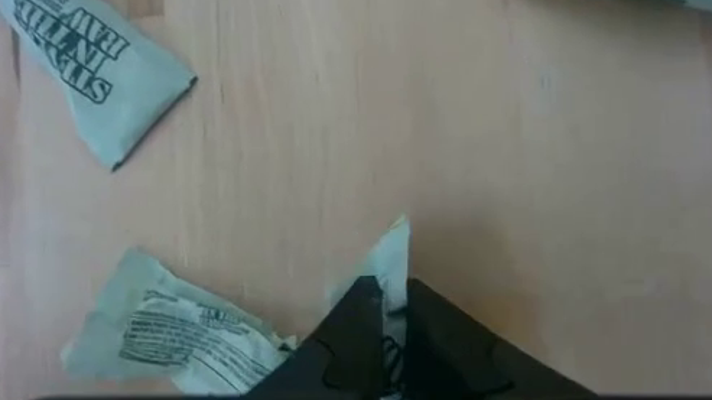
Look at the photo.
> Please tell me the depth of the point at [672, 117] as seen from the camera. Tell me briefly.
From the viewpoint of this photo, the point at [672, 117] is 10.9 cm away.
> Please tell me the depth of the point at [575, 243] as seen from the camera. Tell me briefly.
From the viewpoint of this photo, the point at [575, 243] is 10.8 cm away.
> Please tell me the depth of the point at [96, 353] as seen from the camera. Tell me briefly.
From the viewpoint of this photo, the point at [96, 353] is 10.4 cm away.
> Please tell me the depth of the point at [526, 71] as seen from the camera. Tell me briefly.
From the viewpoint of this photo, the point at [526, 71] is 11.3 cm away.
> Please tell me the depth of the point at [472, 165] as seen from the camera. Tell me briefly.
From the viewpoint of this photo, the point at [472, 165] is 11.2 cm away.
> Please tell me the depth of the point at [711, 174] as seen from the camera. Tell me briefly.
From the viewpoint of this photo, the point at [711, 174] is 10.6 cm away.
